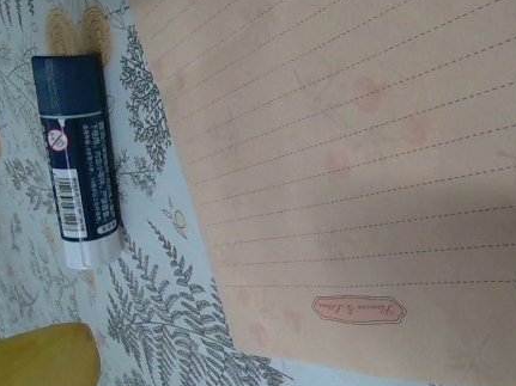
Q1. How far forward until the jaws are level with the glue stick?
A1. 11.5 cm

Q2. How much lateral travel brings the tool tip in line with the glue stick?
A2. left: 10.8 cm

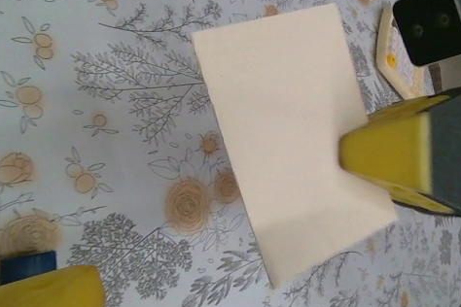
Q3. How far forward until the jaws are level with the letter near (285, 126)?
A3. 7.4 cm

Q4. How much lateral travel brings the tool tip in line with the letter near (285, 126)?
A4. right: 0.3 cm

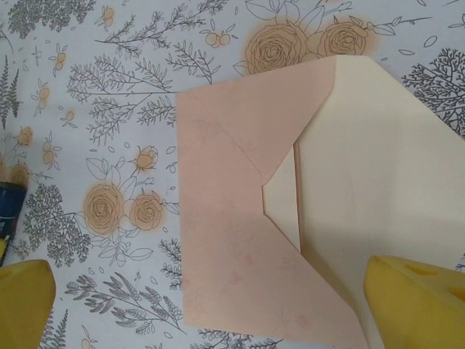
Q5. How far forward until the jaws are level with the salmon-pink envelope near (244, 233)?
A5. 9.0 cm

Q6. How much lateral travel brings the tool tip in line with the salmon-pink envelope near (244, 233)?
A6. right: 2.4 cm

